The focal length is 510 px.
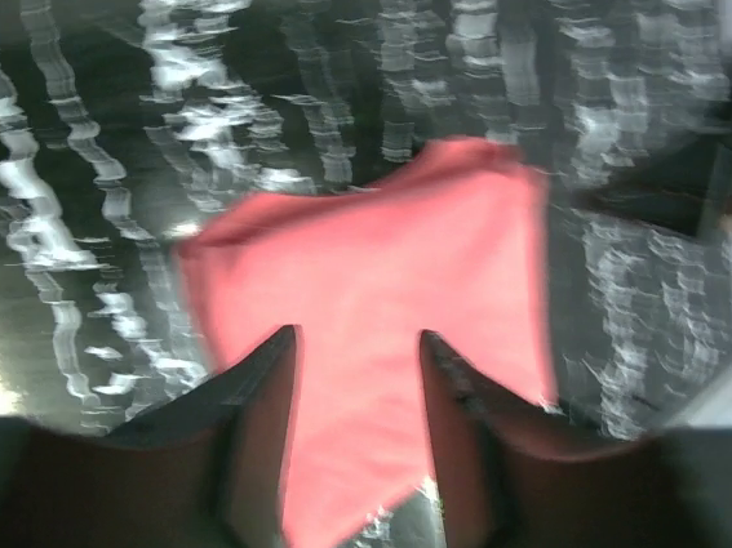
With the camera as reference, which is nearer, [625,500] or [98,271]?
[625,500]

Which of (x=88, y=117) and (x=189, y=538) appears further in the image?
(x=88, y=117)

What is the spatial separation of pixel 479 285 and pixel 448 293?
0.030 metres

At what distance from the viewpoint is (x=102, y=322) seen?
277 mm

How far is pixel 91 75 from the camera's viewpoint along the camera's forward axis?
0.851 ft

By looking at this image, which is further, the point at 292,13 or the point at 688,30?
the point at 688,30

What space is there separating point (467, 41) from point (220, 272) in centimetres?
25.8

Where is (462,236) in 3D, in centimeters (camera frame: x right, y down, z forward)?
(7.4, -2.8, 38.3)

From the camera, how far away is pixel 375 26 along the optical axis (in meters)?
0.340

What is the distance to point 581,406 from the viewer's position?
0.520 meters

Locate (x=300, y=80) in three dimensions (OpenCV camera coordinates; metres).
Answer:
(-0.042, -0.123, 0.318)

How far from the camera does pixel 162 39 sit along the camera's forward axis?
0.901ft

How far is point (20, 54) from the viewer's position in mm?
243

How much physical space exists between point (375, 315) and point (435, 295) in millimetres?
53

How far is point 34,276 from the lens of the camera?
0.258 metres

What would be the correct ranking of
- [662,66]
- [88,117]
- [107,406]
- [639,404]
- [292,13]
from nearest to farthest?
[88,117] < [107,406] < [292,13] < [662,66] < [639,404]

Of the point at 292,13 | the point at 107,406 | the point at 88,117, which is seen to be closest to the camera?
the point at 88,117

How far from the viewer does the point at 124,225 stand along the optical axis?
0.277m

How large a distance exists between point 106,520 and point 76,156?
266mm

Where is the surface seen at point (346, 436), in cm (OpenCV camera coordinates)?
(-1.3, 11.0, 34.1)

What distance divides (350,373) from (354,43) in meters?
0.220

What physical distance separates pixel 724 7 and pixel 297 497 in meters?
0.677

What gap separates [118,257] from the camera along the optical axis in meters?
0.277
